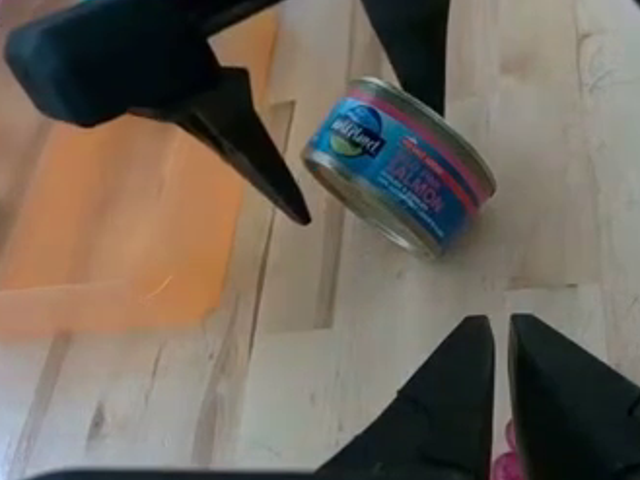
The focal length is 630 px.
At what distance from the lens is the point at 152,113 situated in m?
0.201

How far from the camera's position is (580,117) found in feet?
1.026

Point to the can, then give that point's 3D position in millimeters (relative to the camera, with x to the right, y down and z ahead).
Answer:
(401, 170), at (34, -28, 255)

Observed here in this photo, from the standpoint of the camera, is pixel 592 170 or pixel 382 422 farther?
pixel 592 170

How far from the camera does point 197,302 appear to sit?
13.64 inches

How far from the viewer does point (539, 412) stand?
0.265 ft

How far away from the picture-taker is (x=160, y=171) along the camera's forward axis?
0.426 meters

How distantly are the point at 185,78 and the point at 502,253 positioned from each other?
171mm

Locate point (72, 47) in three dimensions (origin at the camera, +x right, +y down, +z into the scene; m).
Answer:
(-0.063, -0.050, 0.178)

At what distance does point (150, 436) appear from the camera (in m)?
0.335

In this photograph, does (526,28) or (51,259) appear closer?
(526,28)

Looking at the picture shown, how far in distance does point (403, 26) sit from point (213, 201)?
6.57 inches

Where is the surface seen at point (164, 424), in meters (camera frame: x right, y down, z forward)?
(-0.075, 0.092, 0.335)

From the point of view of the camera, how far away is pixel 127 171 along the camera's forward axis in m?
0.439

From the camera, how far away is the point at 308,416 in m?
0.302

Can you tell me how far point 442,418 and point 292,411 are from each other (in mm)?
249

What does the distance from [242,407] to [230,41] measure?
0.212 metres

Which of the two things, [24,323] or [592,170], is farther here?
[24,323]
